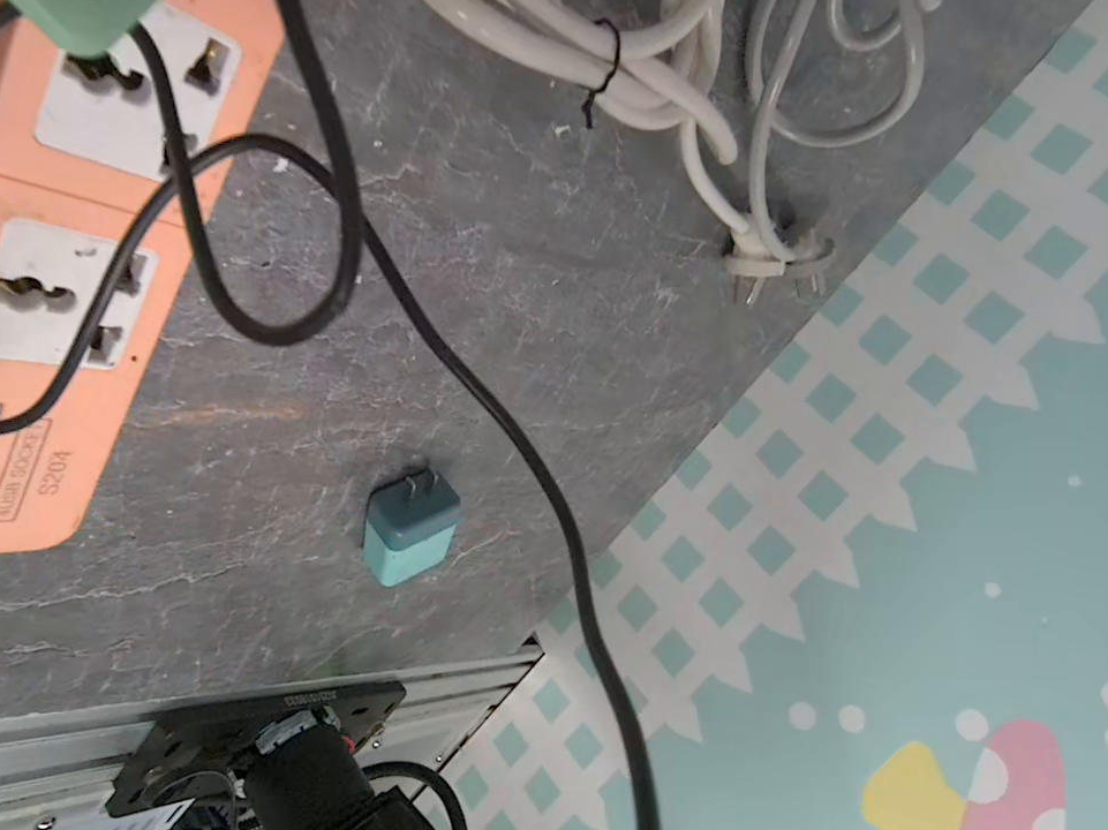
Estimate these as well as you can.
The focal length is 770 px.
**Question:** Looking at the teal charger adapter at pixel (417, 506), how wide is it? In cm, please. No need to be exact. Write numbers in words.
**Answer:** five centimetres

**Question:** How far is the teal charger adapter at pixel (417, 506) from where the picture was taken? In cm, please. No need to be exact. Write numbers in words.
**Answer:** thirty-seven centimetres

